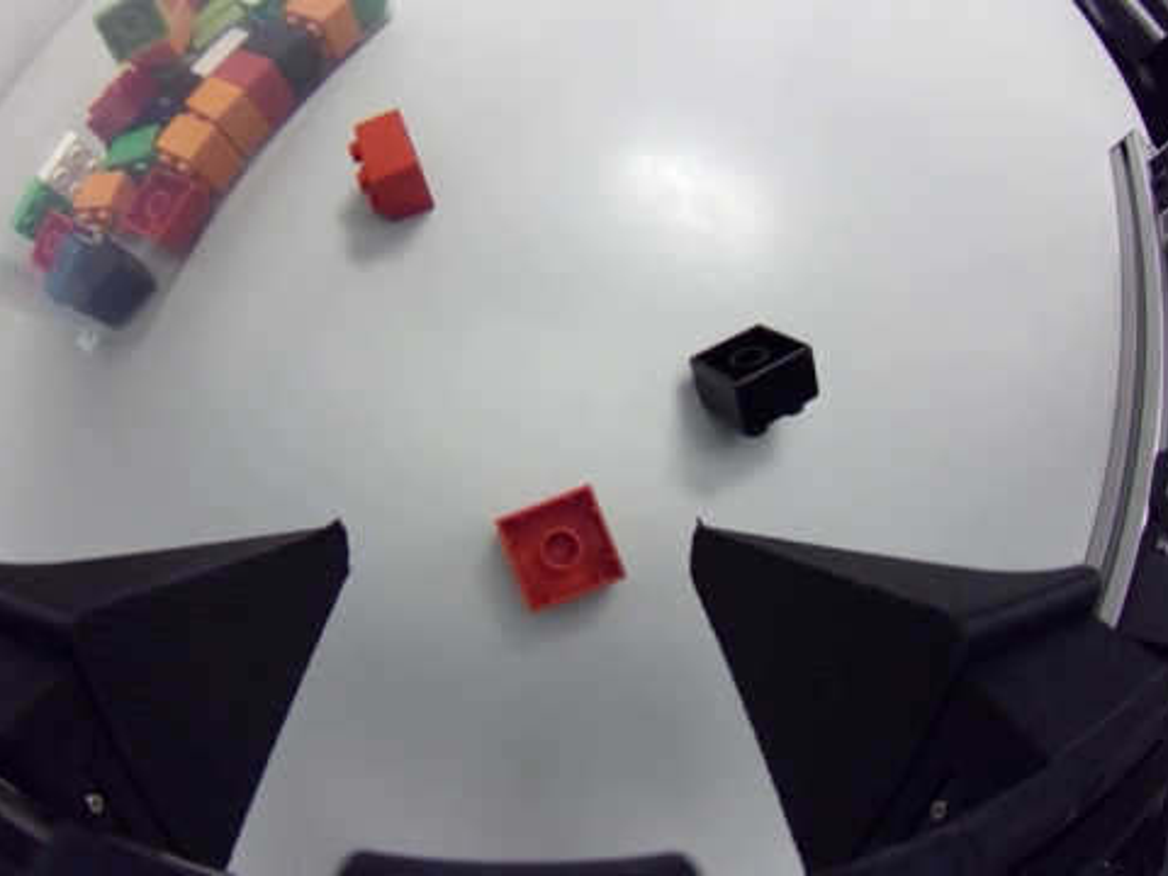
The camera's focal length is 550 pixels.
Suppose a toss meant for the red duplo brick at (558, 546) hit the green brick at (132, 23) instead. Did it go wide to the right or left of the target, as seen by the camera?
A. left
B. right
A.

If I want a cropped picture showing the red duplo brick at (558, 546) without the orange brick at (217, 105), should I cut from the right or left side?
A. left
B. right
A.

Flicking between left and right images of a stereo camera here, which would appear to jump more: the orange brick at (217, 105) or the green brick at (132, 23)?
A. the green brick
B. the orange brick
A.

